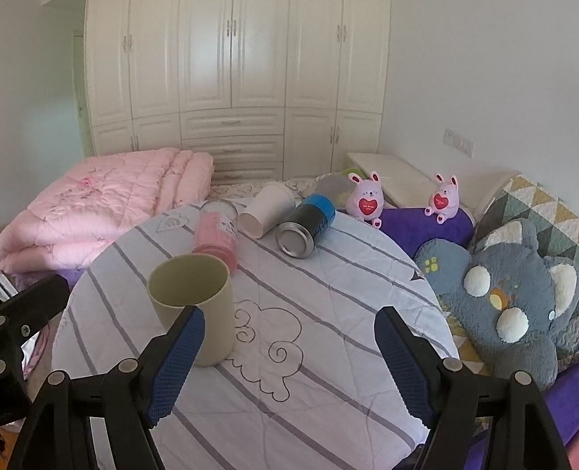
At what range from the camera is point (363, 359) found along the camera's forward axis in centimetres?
27.2

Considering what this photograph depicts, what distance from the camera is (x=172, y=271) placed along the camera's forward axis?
0.830ft

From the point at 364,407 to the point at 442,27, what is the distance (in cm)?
180.5

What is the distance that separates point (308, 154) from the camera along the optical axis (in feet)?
6.90

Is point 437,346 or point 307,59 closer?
point 437,346

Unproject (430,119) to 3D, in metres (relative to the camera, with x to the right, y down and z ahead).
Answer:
(0.847, -0.695, 1.390)

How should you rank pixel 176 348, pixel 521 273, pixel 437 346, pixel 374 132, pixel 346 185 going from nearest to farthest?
pixel 176 348 → pixel 437 346 → pixel 521 273 → pixel 346 185 → pixel 374 132

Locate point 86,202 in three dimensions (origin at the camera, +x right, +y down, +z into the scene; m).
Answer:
(-0.817, -0.133, 0.881)

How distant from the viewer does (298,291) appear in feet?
1.19

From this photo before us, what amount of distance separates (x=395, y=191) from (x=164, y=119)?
1672 millimetres

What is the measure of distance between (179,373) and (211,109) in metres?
2.05

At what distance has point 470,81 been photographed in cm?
99.6

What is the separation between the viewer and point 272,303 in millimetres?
341

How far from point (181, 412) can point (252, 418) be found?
6.8 cm

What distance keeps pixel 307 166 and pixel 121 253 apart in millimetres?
1891

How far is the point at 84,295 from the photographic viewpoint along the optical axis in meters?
0.32

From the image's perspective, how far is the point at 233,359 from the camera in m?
0.27

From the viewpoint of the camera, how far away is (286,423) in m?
0.21

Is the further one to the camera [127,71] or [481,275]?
[127,71]

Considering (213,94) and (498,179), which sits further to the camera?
(213,94)

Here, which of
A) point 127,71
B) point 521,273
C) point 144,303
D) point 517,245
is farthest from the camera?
point 127,71

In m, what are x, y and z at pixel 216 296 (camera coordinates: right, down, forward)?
(-0.059, 0.050, 0.214)

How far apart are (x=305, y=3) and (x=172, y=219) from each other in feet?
6.30
